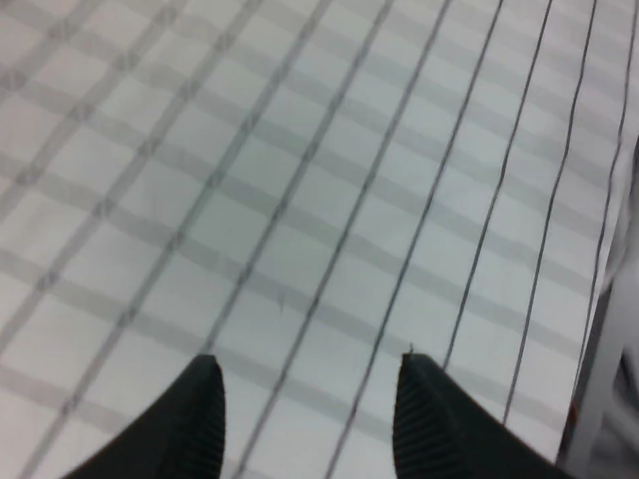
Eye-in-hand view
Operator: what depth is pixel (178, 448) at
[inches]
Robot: Maybe 3.2 inches.
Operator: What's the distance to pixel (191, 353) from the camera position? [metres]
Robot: Pixel (191, 353) sits about 0.295 metres away.
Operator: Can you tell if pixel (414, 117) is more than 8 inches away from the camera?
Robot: Yes
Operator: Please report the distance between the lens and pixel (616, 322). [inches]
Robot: Maybe 15.9 inches.
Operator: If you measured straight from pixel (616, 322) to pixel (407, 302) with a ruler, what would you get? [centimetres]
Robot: Roughly 15.5 centimetres.
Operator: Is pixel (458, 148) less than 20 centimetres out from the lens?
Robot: No
